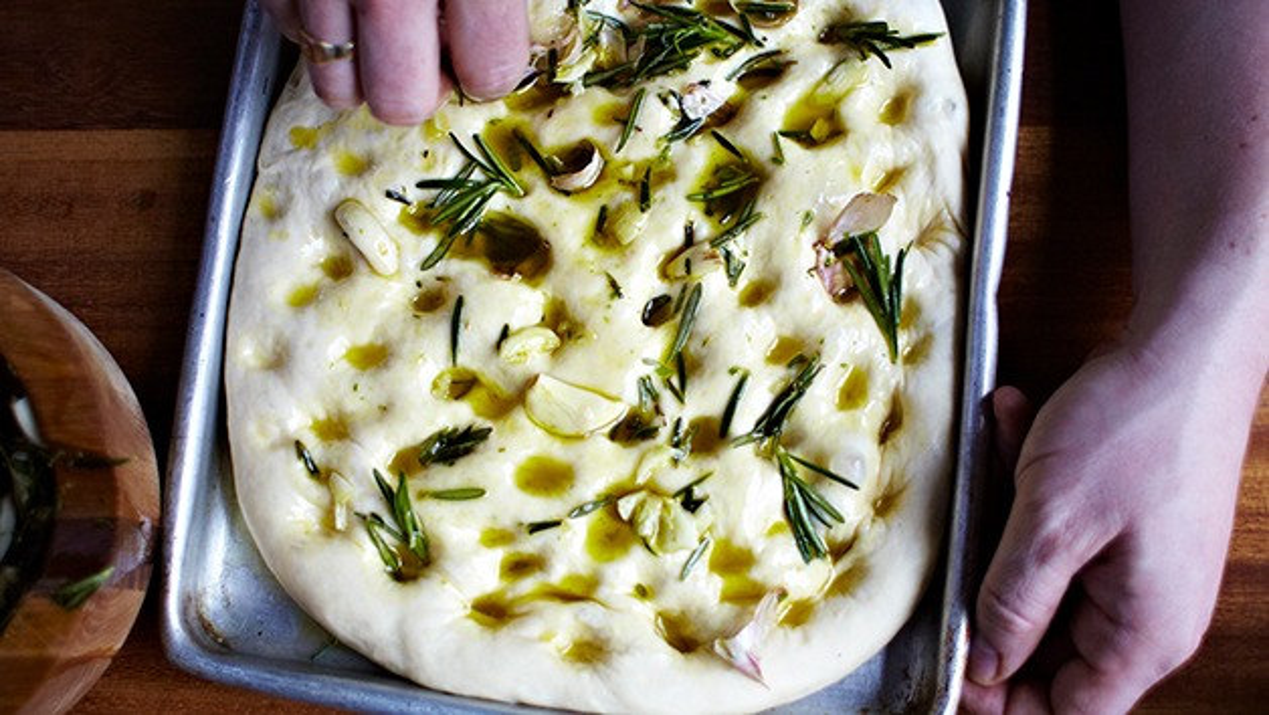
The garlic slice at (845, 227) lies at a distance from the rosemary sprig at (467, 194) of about 0.113 m.
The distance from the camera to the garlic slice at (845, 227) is 0.356 m.
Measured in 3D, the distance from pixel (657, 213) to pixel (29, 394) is 0.184 m.
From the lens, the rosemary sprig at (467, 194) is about 0.358 m away.
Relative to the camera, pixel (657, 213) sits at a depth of 0.358 m.
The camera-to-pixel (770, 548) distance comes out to 0.347 m.
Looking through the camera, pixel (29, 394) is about 0.329 m away.
